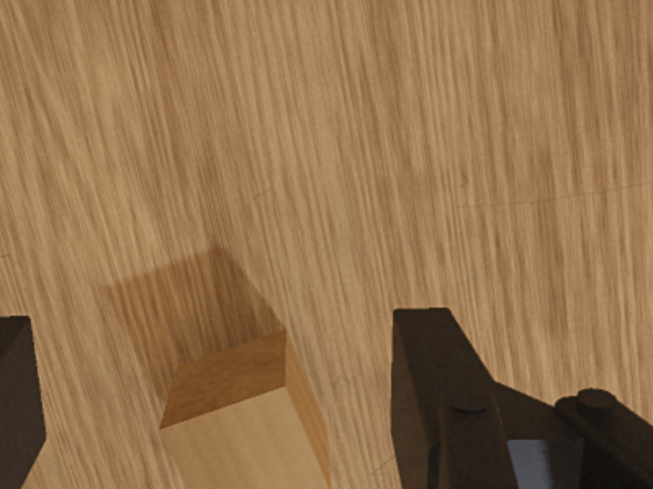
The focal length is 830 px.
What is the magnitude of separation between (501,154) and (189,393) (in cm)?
10.3

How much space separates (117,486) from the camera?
24.7 centimetres

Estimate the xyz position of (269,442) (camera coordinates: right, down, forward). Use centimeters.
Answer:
(-1.4, 4.9, 20.5)

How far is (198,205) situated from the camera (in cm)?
21.9

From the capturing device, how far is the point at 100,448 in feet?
0.795

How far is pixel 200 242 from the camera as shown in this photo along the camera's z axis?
0.731 feet

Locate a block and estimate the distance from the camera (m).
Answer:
(247, 432), 0.204 m

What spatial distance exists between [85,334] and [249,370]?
50mm

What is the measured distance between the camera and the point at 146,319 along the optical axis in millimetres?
229

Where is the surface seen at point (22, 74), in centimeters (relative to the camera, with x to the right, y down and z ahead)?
(-7.7, -4.3, 20.6)

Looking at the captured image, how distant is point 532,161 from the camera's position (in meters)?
0.219

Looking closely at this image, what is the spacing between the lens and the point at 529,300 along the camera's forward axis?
0.232 meters

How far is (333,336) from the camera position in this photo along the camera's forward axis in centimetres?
23.3
